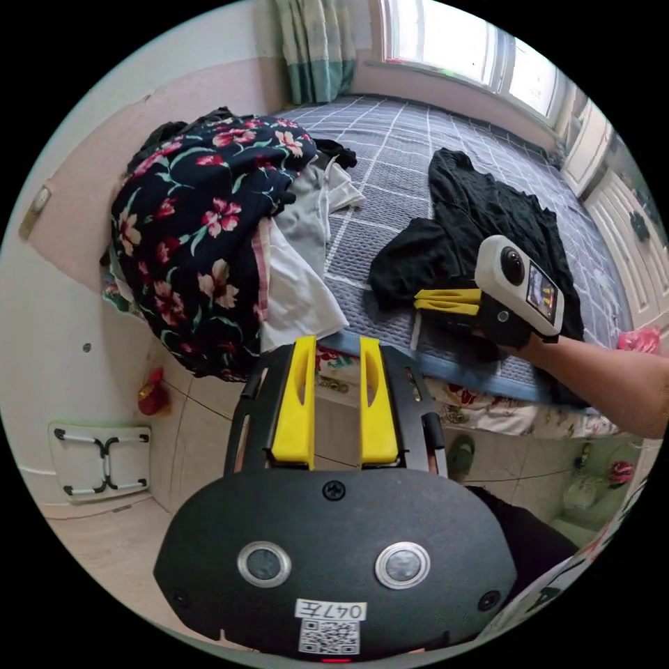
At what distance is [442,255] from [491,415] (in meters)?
0.32

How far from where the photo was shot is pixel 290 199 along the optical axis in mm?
267

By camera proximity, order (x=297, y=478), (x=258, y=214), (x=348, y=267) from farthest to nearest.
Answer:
(x=348, y=267), (x=258, y=214), (x=297, y=478)

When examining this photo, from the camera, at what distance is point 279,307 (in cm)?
29.7

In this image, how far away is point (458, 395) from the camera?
0.29 m

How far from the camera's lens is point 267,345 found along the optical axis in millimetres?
306

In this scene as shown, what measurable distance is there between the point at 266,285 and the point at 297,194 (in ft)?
0.80

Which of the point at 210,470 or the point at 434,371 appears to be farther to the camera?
the point at 210,470

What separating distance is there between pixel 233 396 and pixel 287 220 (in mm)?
794

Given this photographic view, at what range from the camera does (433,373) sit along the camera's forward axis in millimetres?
291

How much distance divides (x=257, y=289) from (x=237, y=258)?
5.4 centimetres

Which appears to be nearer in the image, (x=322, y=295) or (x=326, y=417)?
(x=322, y=295)

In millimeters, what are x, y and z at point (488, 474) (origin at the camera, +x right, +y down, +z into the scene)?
(740, 665, 641)

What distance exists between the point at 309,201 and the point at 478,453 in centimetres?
114.7

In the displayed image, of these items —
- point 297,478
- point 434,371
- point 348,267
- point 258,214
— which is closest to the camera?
point 297,478

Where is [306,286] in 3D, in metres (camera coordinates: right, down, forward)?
(-0.047, -0.082, 0.295)

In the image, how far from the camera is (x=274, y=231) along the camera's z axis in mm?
307

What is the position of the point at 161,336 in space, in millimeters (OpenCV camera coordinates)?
(-349, -4, 293)

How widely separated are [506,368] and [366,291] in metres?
0.31

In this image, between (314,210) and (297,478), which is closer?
(297,478)

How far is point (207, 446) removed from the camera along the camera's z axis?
76.2cm

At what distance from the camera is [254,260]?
25.6 cm

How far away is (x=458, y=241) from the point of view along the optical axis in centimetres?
33.3
